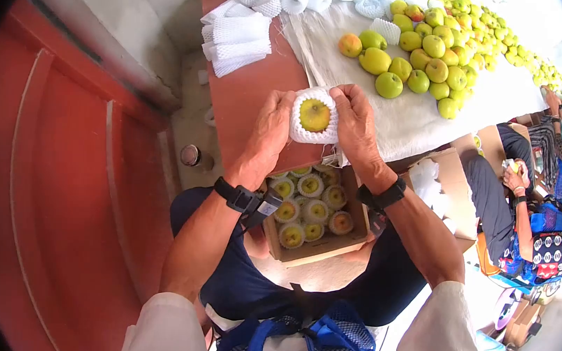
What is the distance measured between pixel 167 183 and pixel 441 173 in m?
1.10

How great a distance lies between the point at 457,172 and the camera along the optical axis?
606 mm

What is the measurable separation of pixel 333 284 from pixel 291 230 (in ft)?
1.24

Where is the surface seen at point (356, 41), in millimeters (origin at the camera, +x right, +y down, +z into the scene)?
(175, -317, 411)

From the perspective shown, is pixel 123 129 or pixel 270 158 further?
pixel 123 129

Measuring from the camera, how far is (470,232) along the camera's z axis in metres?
0.57

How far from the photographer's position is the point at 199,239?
296mm

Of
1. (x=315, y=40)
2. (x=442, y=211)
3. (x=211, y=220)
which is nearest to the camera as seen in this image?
(x=211, y=220)

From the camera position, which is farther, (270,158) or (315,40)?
(315,40)

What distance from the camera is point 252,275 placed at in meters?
0.43

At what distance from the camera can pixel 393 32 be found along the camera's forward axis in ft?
1.37

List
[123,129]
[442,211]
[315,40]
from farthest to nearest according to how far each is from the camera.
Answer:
[442,211]
[123,129]
[315,40]

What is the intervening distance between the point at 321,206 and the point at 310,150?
307mm

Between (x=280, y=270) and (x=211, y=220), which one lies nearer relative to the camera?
(x=211, y=220)

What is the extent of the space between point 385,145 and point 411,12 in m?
0.43

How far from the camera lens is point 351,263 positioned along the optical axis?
77.9cm

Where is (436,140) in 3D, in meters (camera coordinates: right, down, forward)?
(0.379, -0.088, 0.417)

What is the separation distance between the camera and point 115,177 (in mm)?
434

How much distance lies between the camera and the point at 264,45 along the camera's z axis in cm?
41.7

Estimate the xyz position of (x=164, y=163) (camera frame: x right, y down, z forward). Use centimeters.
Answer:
(-45.5, -4.9, 74.7)

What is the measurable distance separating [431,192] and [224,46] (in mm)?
867

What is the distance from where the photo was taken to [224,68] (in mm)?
444

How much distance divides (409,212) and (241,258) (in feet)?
1.09
